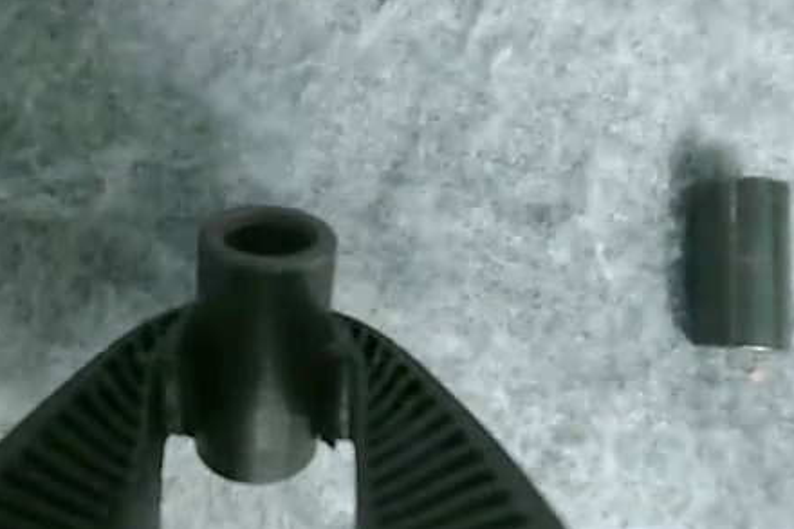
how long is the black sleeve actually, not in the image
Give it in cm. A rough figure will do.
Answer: It measures roughly 4 centimetres.
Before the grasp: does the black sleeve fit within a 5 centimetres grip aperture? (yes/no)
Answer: yes
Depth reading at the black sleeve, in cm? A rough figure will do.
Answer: That's 10 centimetres.
